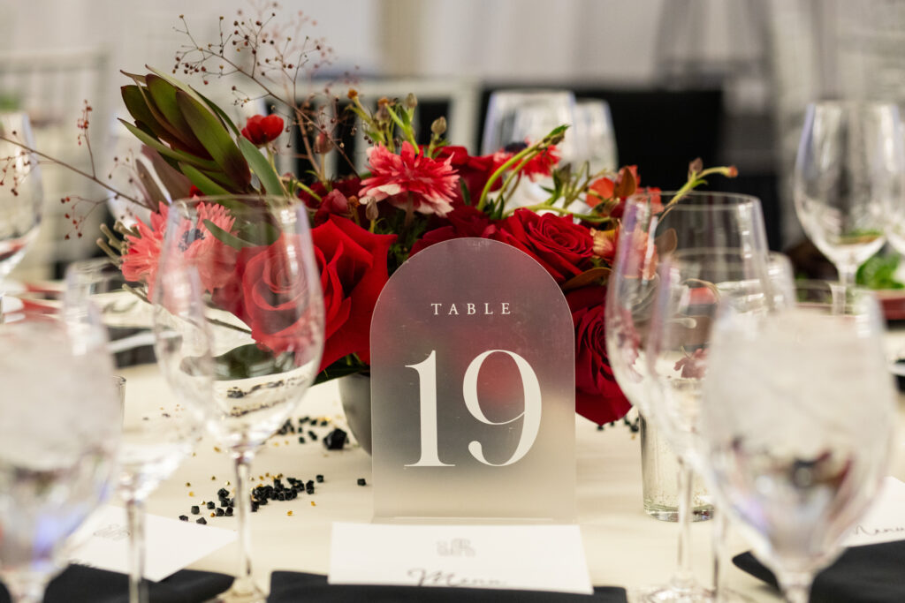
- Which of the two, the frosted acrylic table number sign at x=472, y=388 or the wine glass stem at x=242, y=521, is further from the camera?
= frosted acrylic table number sign
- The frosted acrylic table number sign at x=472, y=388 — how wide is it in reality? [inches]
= 4.7
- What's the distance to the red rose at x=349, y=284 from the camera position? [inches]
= 36.1
